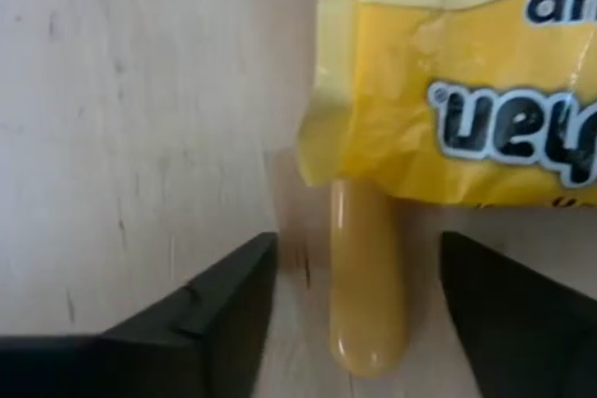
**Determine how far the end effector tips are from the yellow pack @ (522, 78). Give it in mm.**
The fingertips are 56 millimeters from the yellow pack @ (522, 78).

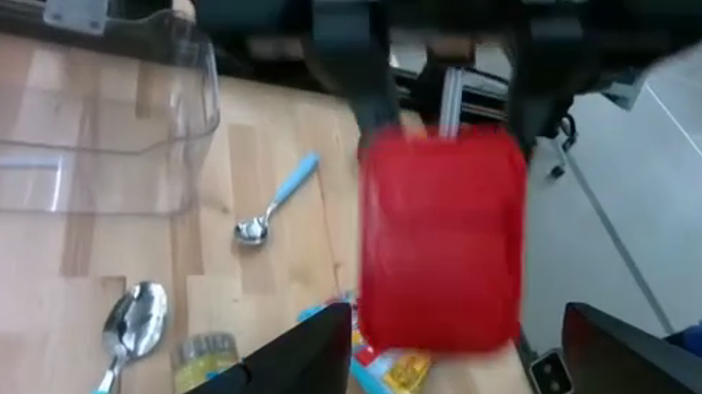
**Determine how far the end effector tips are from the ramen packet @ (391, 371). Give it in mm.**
The fingertips are 294 millimeters from the ramen packet @ (391, 371).

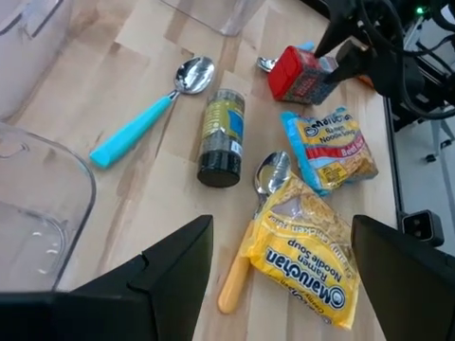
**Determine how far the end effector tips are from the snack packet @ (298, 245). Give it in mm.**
The fingertips are 216 millimeters from the snack packet @ (298, 245).

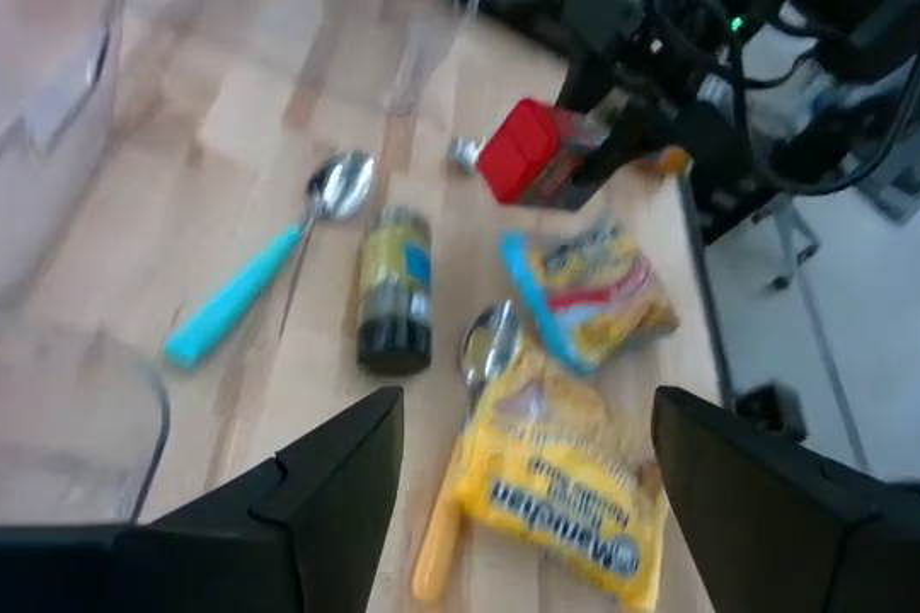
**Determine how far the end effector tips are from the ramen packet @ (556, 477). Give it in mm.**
The fingertips are 224 millimeters from the ramen packet @ (556, 477).

